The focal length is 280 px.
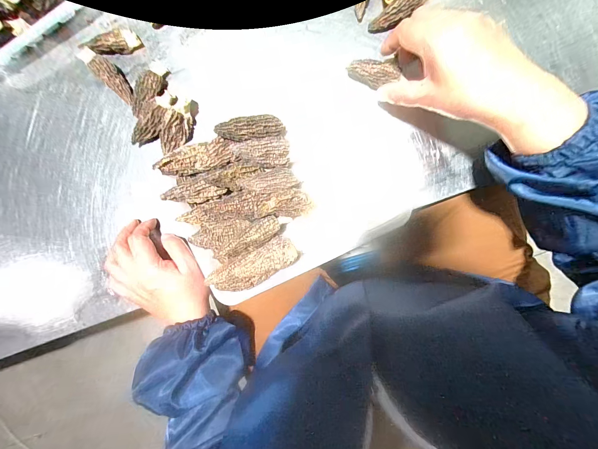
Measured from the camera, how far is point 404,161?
1.352ft

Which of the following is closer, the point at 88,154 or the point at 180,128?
the point at 180,128

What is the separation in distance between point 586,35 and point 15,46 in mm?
746

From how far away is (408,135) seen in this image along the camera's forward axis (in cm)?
41.0

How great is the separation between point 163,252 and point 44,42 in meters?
0.361

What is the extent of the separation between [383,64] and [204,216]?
0.913ft

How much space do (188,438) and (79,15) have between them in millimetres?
574

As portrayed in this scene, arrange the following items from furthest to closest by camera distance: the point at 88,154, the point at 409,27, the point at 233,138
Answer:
the point at 88,154 → the point at 233,138 → the point at 409,27

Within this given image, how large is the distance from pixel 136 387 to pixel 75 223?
0.242 meters

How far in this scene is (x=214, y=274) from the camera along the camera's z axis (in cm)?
31.8

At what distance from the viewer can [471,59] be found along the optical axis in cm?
23.3

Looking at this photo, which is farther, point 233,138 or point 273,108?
point 273,108

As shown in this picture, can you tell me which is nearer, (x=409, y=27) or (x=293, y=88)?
(x=409, y=27)

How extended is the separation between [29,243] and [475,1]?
679mm

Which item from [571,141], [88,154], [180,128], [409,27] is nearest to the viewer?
[571,141]

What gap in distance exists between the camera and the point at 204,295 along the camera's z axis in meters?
0.353

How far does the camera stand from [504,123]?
239mm

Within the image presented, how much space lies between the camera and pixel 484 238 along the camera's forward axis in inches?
14.37

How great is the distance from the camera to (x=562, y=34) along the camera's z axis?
0.326 m

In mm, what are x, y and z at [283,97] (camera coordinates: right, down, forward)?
(-24, -193, 419)

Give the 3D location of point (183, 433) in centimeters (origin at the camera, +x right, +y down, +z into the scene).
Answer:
(-13.1, 23.7, 31.3)

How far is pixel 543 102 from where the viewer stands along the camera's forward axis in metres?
0.220

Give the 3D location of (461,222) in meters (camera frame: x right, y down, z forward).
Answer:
(0.220, -0.003, 0.375)
